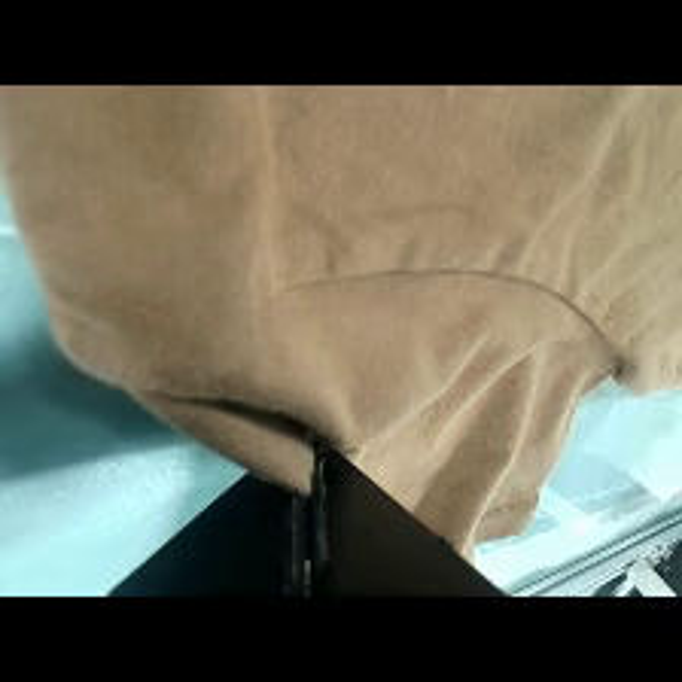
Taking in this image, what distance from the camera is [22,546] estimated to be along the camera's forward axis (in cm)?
13.5
